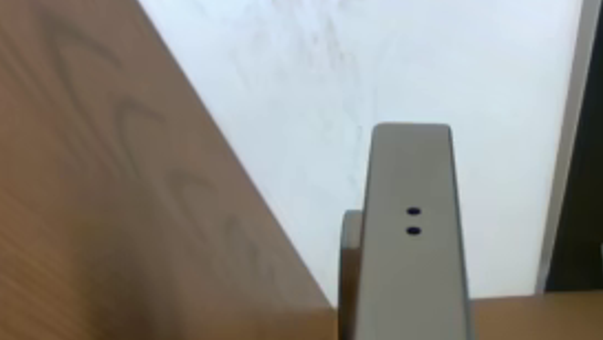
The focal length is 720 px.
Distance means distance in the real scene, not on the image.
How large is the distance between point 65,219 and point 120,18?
0.574 feet

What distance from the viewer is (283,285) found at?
97.3 centimetres

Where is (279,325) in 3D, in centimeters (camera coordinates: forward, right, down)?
(93.8, -2.6, 20.3)

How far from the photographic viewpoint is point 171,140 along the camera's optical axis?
647 mm

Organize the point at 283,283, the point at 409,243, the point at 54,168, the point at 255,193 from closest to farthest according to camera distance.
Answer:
the point at 409,243 → the point at 54,168 → the point at 255,193 → the point at 283,283

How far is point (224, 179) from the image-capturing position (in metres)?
0.77

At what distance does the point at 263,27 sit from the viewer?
0.62 meters

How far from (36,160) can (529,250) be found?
756 mm

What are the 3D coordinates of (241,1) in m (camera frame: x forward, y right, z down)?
(0.591, -0.044, -0.132)

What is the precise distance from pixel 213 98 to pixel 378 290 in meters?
0.63

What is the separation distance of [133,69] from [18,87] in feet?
0.50

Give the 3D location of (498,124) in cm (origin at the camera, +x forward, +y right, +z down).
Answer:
(73.2, 20.5, -4.7)

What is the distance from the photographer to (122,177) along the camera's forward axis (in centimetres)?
55.7

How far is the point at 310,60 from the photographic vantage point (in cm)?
65.4

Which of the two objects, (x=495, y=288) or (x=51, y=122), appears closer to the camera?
(x=51, y=122)

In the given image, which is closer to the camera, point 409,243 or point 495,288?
point 409,243

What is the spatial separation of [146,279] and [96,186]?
0.10 m

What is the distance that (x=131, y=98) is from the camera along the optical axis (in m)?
0.58

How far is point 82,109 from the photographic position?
0.51m

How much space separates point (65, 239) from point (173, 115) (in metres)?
0.21

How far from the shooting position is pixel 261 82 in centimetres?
68.5

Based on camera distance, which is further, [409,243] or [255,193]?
[255,193]

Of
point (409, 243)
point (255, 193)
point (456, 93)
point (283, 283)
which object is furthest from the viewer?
point (283, 283)
